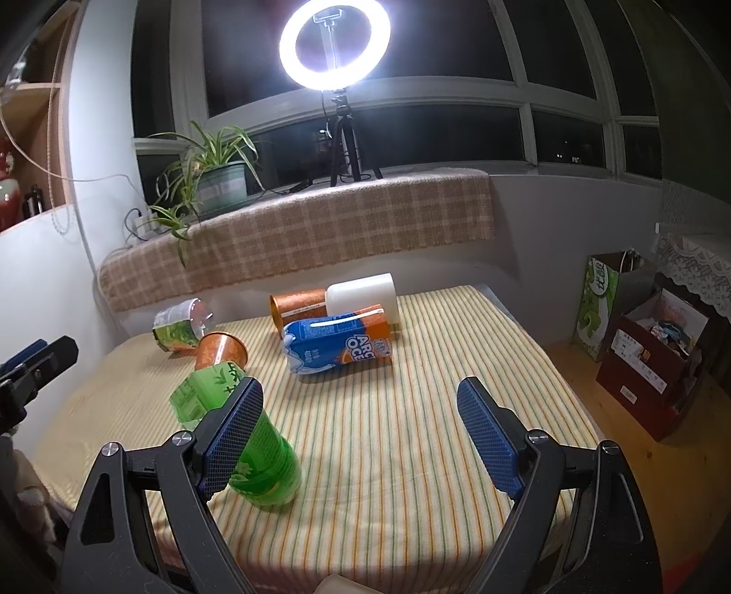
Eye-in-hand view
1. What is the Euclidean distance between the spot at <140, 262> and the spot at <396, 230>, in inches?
~22 inches
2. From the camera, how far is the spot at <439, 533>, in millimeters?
~149 millimeters
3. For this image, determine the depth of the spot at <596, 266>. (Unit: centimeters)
~49 centimeters
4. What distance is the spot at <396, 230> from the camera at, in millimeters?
~491 millimeters
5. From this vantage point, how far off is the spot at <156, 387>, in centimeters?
~35 centimeters
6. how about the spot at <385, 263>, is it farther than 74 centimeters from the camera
No
